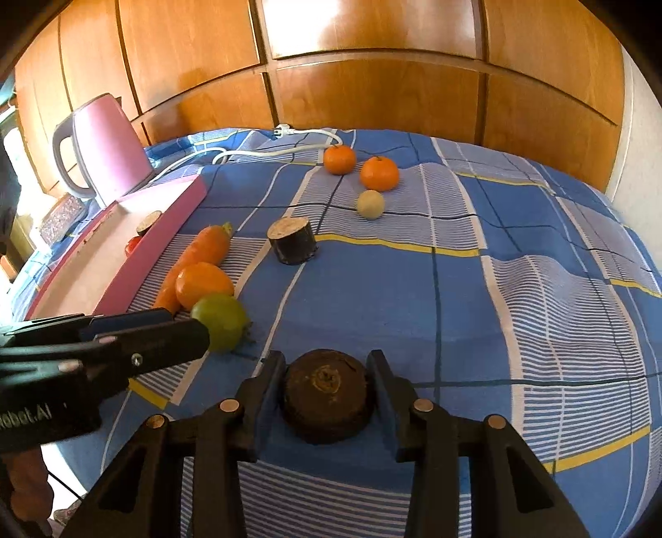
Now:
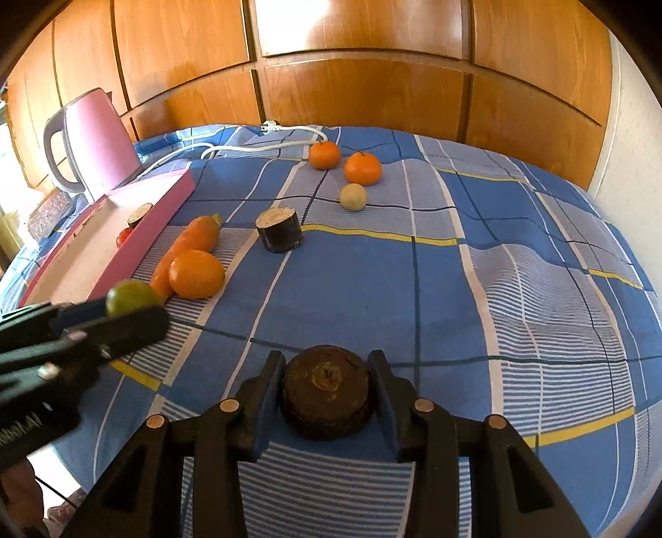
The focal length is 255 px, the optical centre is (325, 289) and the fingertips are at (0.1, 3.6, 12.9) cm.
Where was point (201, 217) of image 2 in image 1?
[211, 227]
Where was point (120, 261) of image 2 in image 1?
[129, 271]
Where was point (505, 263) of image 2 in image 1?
[529, 277]
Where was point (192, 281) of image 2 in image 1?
[199, 295]
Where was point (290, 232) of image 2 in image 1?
[304, 243]
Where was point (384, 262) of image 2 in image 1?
[403, 274]
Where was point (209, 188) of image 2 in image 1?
[221, 194]
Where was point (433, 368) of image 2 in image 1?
[454, 388]
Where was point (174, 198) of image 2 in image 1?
[184, 205]
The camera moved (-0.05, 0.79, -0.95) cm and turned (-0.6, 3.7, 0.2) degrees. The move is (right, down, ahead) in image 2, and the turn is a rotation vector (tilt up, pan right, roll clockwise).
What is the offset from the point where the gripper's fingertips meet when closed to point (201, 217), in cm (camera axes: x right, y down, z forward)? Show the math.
In image 1: (211, 227)
Lens distortion: too large to triangulate
Depth by eye ~ 18.4 cm
Right of the camera ~ -10.0 cm
Down from the camera ~ -5.8 cm
From the fingertips = (right, down, depth) - fingertips = (-10.0, -5.8, 18.4) - (0.1, 3.6, 12.9) = (-10.1, -9.4, 5.5) cm
If I closed now, would that point be between the fingertips? no
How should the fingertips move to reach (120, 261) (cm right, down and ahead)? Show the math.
In image 1: (129, 271)
Lens distortion: too large to triangulate
Depth by eye ~ 16.3 cm
Right of the camera ~ -17.3 cm
Down from the camera ~ -2.3 cm
From the fingertips = (right, down, depth) - fingertips = (-17.3, -2.3, 16.3) - (0.1, 3.6, 12.9) = (-17.4, -5.9, 3.4) cm
If I closed now, would that point be between the fingertips? no
